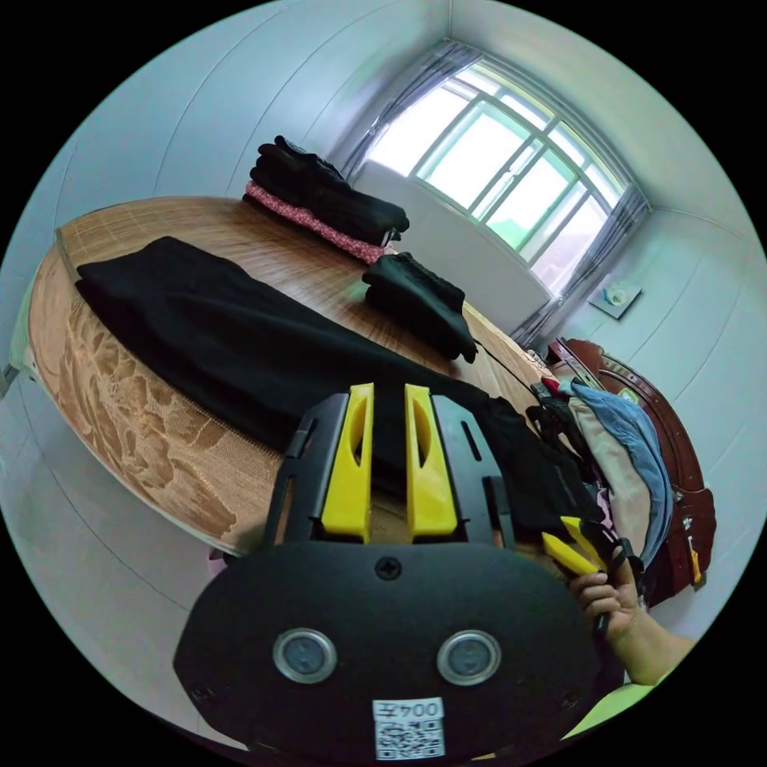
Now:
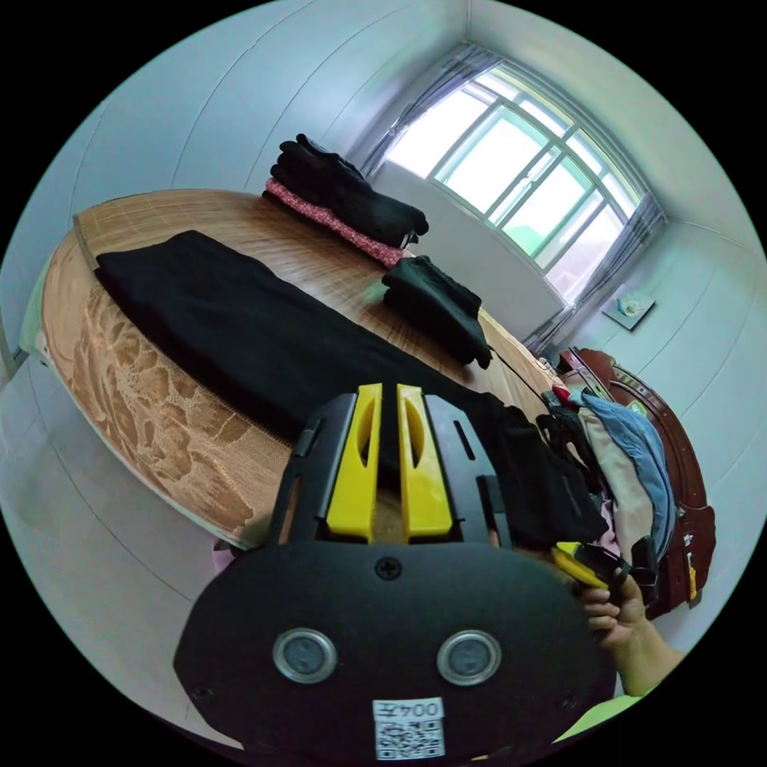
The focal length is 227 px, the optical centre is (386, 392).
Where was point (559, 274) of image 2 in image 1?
[544, 267]
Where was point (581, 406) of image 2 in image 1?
[571, 396]
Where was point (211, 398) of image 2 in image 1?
[187, 404]
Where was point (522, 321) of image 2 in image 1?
[508, 314]
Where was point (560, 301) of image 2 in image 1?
[546, 293]
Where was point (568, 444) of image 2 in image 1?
[560, 435]
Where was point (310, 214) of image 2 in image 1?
[291, 216]
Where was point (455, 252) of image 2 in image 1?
[439, 248]
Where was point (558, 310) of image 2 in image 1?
[544, 302]
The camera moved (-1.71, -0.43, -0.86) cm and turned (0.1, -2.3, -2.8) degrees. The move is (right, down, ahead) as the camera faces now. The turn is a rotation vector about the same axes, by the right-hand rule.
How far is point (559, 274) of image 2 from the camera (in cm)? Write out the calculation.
Same point in image 1: (544, 267)
Lens distortion: too large to triangulate
Estimated depth ≈ 293.7 cm
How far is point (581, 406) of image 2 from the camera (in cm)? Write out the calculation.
Same point in image 1: (571, 396)
Lens distortion: too large to triangulate
Estimated depth ≈ 115.5 cm
